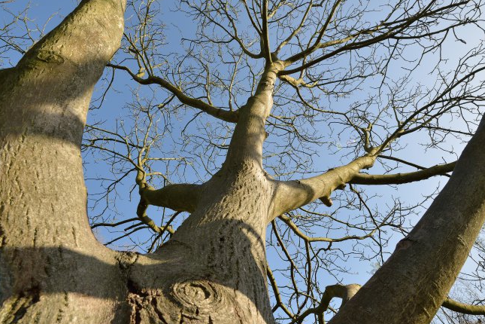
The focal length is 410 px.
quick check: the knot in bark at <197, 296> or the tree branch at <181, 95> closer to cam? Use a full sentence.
Comparing the knot in bark at <197, 296> and the tree branch at <181, 95>, the smaller distance from the camera belongs to the knot in bark.

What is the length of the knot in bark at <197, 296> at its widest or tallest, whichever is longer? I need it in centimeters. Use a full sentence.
Judging from the image, the knot in bark at <197, 296> is about 15.4 centimeters long.

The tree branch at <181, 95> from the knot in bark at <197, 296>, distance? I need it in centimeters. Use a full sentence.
Taking depth into account, the tree branch at <181, 95> and the knot in bark at <197, 296> are 225.9 centimeters apart.

